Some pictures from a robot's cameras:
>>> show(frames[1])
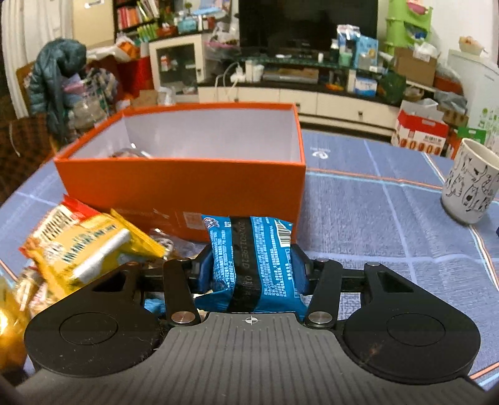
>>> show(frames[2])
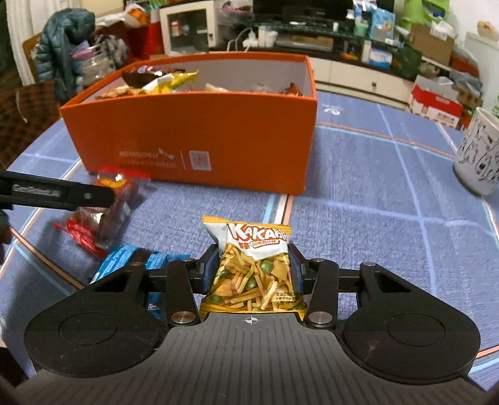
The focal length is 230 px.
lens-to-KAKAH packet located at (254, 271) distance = 11.0 centimetres
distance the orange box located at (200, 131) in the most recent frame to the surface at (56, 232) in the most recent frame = 21.0 centimetres
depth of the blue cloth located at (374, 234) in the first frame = 25.3 centimetres
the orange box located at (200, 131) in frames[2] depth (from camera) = 19.3 centimetres
